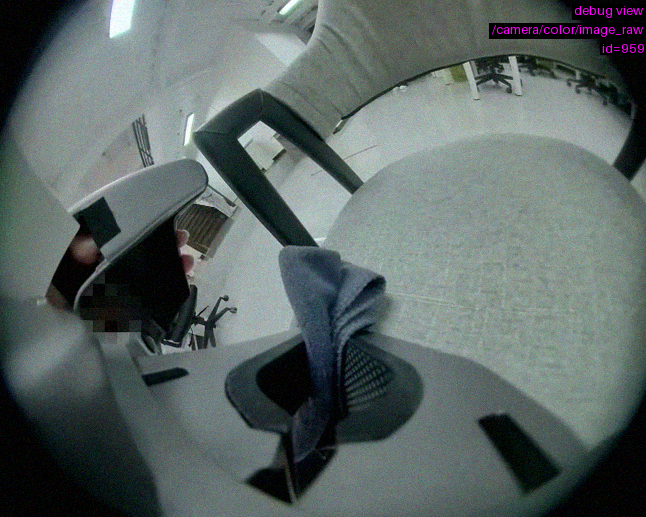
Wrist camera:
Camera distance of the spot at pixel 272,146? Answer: About 2.9 m.
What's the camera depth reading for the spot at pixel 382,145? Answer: About 1.1 m.
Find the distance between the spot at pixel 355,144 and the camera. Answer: About 1.5 m.
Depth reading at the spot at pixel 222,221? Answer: About 3.6 m.
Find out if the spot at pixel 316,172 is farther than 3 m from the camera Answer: No.
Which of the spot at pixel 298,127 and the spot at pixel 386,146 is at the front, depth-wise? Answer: The spot at pixel 298,127.
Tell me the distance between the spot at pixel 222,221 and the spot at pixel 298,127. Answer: About 4.4 m.
